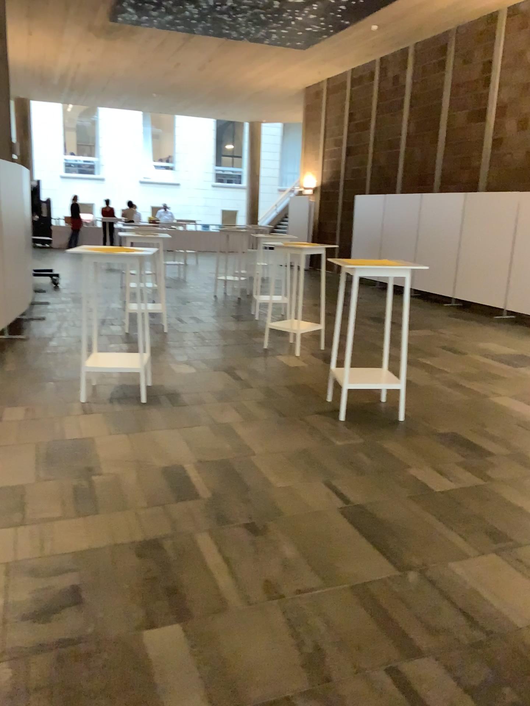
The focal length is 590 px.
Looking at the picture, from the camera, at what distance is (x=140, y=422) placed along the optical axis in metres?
4.22

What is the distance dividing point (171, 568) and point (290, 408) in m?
2.22

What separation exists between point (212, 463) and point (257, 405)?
1.12 metres

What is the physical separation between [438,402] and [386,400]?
442 millimetres

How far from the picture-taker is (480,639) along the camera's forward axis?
2184 millimetres

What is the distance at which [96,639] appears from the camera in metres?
2.12

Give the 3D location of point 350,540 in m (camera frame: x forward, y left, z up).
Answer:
(2.81, -0.40, -0.91)

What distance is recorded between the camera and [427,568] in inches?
103

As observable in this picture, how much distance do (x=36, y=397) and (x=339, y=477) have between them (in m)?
2.57

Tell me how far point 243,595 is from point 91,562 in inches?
27.3

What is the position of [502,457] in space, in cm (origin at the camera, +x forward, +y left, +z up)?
(386, -155, -70)

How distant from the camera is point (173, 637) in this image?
2146 millimetres

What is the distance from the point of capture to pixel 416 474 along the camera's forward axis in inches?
141

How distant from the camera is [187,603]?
2326 mm

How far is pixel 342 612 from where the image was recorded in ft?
7.56

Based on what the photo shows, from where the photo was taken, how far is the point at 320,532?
2.87m

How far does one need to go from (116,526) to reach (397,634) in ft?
4.60

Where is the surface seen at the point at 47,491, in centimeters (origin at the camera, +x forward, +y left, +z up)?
(318, 118, -76)
